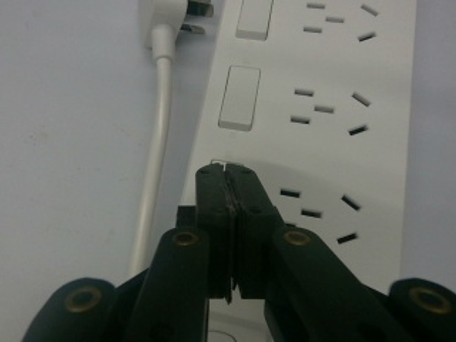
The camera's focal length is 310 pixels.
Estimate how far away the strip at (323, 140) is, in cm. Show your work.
Real size ≈ 8.4 cm
Opposite edges: (197, 133), (406, 146)
Apparent size = √((406 - 197)² + (146 - 133)²) = 209 px
Distance = focal length × real size / apparent size = 310 × 8.4 / 209 = 12.5 cm
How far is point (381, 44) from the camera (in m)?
0.133
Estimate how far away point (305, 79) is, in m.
0.133
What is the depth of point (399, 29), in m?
0.134
